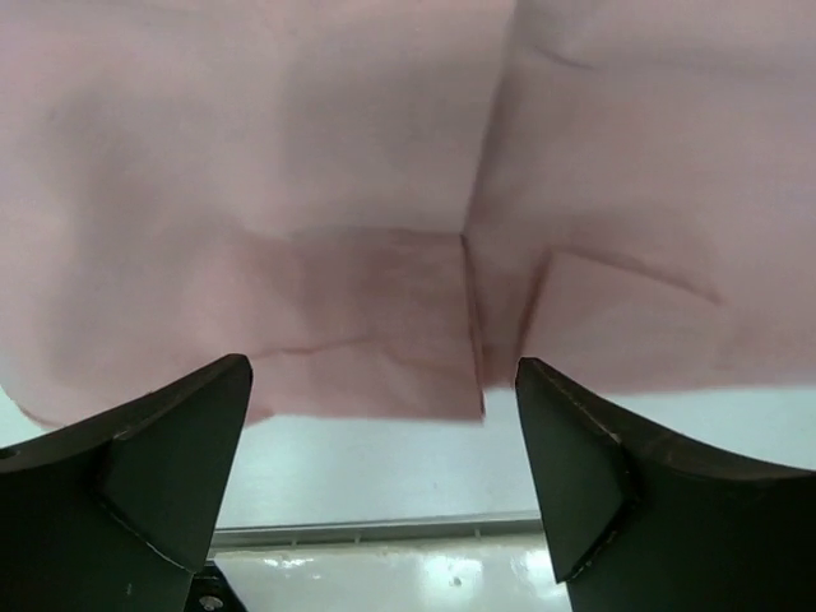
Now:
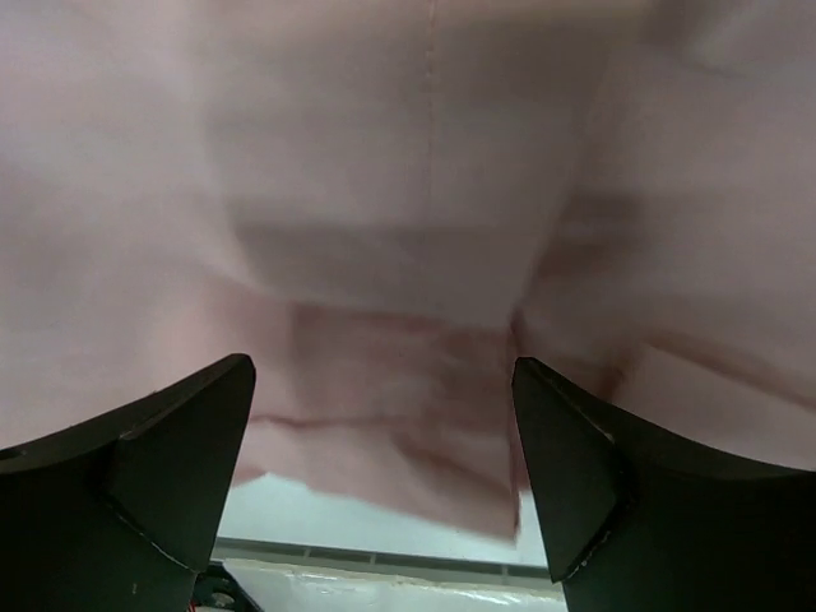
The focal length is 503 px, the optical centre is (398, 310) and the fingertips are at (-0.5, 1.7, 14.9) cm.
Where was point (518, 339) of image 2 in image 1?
[469, 257]
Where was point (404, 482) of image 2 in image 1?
[392, 388]
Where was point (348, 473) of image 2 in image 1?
[348, 390]
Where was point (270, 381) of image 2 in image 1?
[284, 314]
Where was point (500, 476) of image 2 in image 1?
[467, 372]
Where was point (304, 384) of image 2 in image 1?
[311, 310]
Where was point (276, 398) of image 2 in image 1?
[288, 330]
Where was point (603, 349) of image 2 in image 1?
[529, 259]
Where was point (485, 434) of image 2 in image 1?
[453, 337]
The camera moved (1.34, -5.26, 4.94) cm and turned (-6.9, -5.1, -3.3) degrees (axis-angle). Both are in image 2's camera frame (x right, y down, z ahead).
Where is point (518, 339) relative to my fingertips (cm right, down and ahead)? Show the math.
Same point in image 1: (469, 257)
Lens distortion: small
Without the rotation = (469, 257) rotated by (6.9, 5.1, 3.3) degrees = (522, 199)
Parallax in y = 199 - 339 = -140 px
Pixels from centre = 199 - 310 = -111 px
Depth = (focal length · move down - pixels from centre · move ahead) / parallax = (503 · (-5.26) - (-111) · 4.94) / (-140) = (-2645.78 - (-548.34)) / (-140) = -2097.44 / (-140) = 15.0 cm
Right of the camera = (x - centre x) · depth / focal length = (518 - 398) · 15.0 / 503 = 3.6 cm
Down from the camera = (y - centre y) · depth / focal length = (339 - 310) · 15.0 / 503 = 0.9 cm
Offset = (right, down, depth) - fingertips = (3.6, 0.9, 15.0) - (-0.5, 1.7, 14.9) = (4.1, -0.8, 0.1) cm
Between the fingers? maybe
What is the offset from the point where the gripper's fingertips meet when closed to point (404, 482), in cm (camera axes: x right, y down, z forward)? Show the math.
Same point in image 1: (392, 388)
Lens distortion: small
Without the rotation = (392, 388) rotated by (6.9, 5.1, 3.3) degrees = (434, 328)
Parallax in y = 328 - 482 = -154 px
Pixels from centre = 328 - 310 = 18 px
Depth = (focal length · move down - pixels from centre · move ahead) / parallax = (503 · (-5.26) - 18 · 4.94) / (-154) = (-2645.78 - 88.92) / (-154) = -2734.7 / (-154) = 17.8 cm
Right of the camera = (x - centre x) · depth / focal length = (404 - 398) · 17.8 / 503 = 0.2 cm
Down from the camera = (y - centre y) · depth / focal length = (482 - 310) · 17.8 / 503 = 6.1 cm
Offset = (right, down, depth) - fingertips = (0.2, 6.1, 17.8) - (-0.5, 1.7, 14.9) = (0.7, 4.4, 2.9) cm
Between the fingers? no
